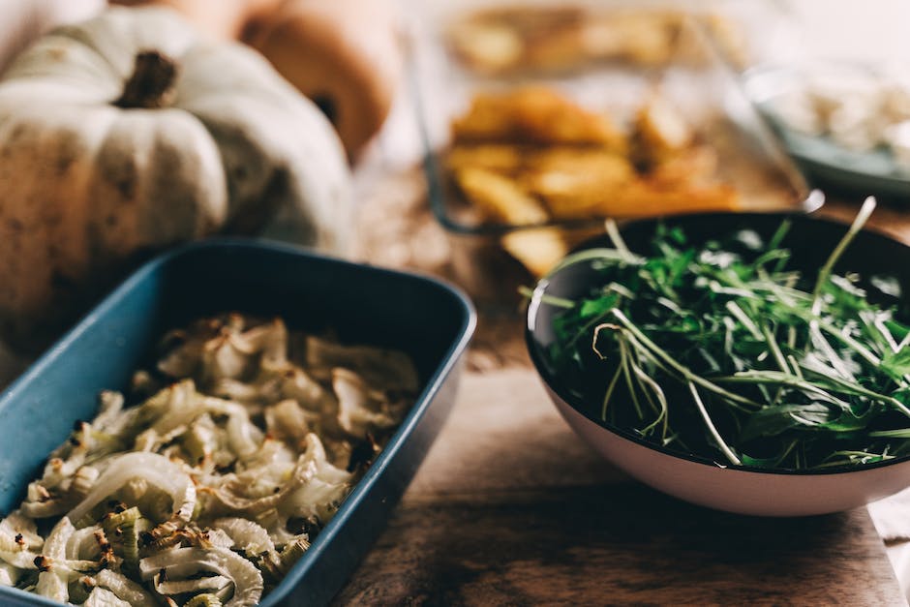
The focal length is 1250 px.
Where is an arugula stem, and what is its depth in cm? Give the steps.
Position in the image: (679, 366)
Edge pixels: (613, 314), (760, 407)
Size in pixels = √((760 − 613)² + (407 − 314)²) = 174 px
True size ≈ 6.9 cm
Distance = focal length × true size / size in pixels = 1250 × 6.9 / 174 = 49.6 cm
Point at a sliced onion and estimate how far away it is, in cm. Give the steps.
Position in the image: (147, 472)
Edge pixels: (70, 511), (192, 480)
Size in pixels = √((192 − 70)² + (511 − 480)²) = 126 px
True size ≈ 5.0 cm
Distance = focal length × true size / size in pixels = 1250 × 5.0 / 126 = 49.6 cm
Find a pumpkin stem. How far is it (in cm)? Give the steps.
Position in the image: (149, 82)
Edge pixels: (127, 107), (166, 57)
Size in pixels = √((166 − 127)² + (107 − 57)²) = 63 px
True size ≈ 3.1 cm
Distance = focal length × true size / size in pixels = 1250 × 3.1 / 63 = 61.5 cm
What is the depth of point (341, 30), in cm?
76.3
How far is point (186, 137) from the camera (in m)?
0.594
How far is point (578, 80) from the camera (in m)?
0.876
